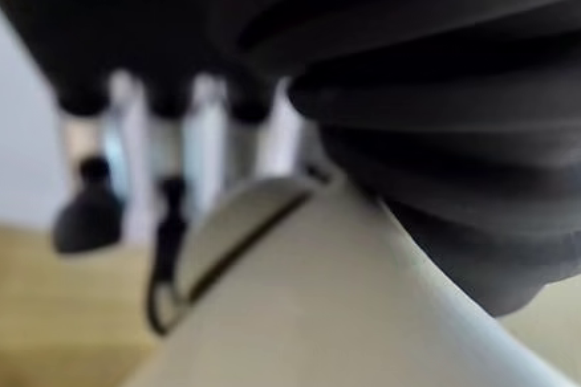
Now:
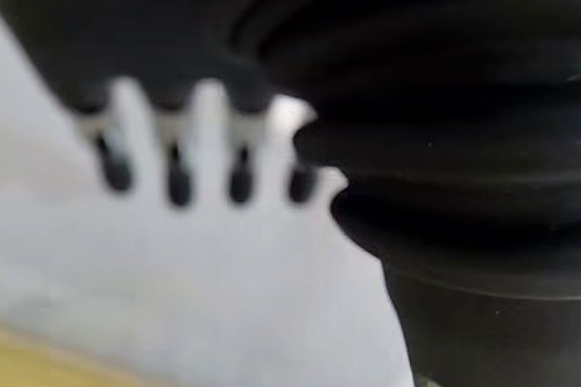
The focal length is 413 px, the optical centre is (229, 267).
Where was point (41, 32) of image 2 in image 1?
on the gripper
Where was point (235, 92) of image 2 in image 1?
on the gripper
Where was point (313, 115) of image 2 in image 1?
on the gripper
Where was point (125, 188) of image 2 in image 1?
moved
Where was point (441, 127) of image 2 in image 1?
on the gripper
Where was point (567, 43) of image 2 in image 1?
on the gripper
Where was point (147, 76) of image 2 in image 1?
on the gripper
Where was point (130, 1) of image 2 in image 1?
on the gripper
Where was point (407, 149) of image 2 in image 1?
on the gripper
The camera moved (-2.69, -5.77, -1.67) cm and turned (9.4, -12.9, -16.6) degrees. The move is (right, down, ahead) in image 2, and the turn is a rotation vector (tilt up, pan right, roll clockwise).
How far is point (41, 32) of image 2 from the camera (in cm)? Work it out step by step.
Same point in image 1: it moves with the camera, so can't triangulate
Estimated depth: about 8.4 cm
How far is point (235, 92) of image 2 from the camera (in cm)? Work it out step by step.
Same point in image 1: it moves with the camera, so can't triangulate
Estimated depth: about 10.6 cm
